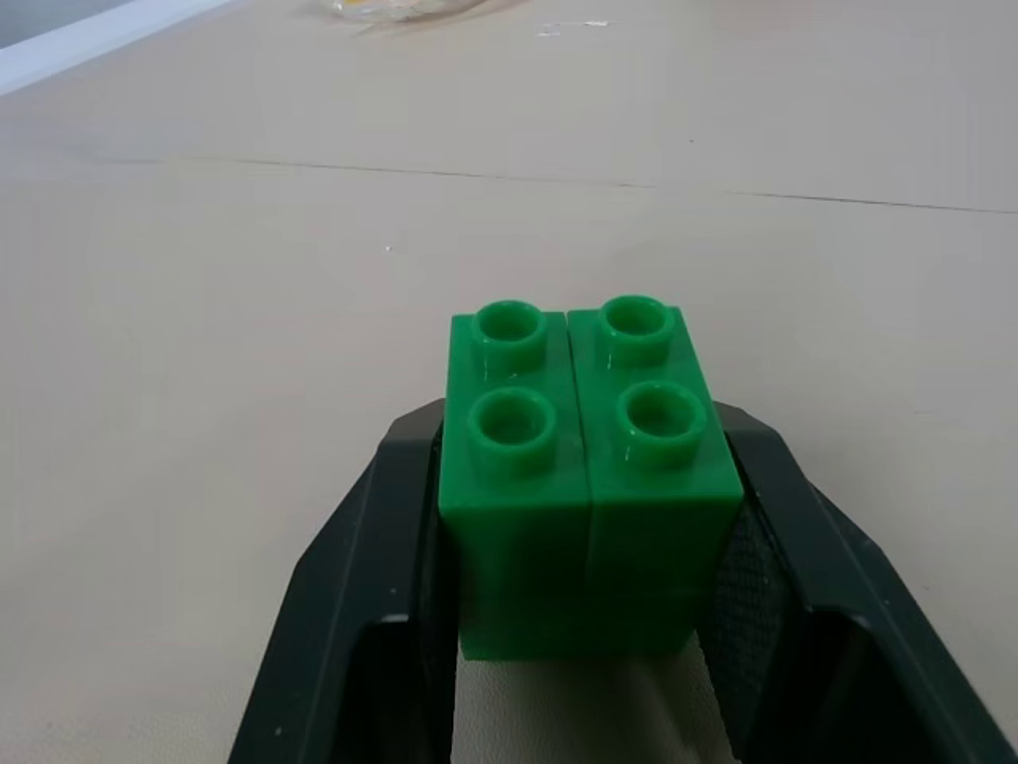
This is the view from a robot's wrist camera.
How much jaw opening does the green cube at (665, 489) require in cm? Leave out the unit. -> 1.6
What's the span of the green cube at (665, 489) along its longest direction in cm? Leave out the unit. -> 3.6
